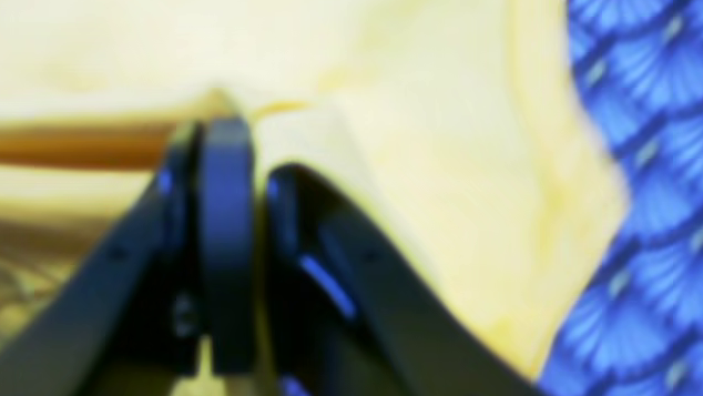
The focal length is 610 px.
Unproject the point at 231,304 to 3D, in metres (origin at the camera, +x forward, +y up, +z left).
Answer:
(0.091, -0.016, 0.019)

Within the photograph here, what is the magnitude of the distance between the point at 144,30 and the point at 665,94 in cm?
17.2

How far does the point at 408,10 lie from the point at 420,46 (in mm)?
13

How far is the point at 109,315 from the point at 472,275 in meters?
0.15

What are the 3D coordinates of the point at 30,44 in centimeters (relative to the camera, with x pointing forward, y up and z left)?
(20.4, 5.6, 11.6)

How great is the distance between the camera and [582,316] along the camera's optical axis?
197 mm

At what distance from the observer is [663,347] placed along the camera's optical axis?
19.6cm

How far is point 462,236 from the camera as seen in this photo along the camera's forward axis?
0.20 m

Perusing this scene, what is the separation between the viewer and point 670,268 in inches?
7.85

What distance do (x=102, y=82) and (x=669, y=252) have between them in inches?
7.46

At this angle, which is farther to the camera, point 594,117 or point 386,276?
point 594,117

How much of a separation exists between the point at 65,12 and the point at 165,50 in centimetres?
4.1

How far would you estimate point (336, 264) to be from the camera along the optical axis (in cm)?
8.4

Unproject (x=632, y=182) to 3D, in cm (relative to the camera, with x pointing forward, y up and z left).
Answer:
(20.3, 0.5, -8.4)

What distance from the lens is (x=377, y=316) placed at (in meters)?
0.07

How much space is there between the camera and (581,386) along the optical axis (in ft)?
0.64

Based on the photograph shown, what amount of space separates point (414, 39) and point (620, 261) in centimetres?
9.4

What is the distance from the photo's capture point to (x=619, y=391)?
0.638ft

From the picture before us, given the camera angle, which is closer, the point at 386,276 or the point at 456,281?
the point at 386,276

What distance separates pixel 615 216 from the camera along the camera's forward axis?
0.20 metres

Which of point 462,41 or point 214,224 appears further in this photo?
point 462,41
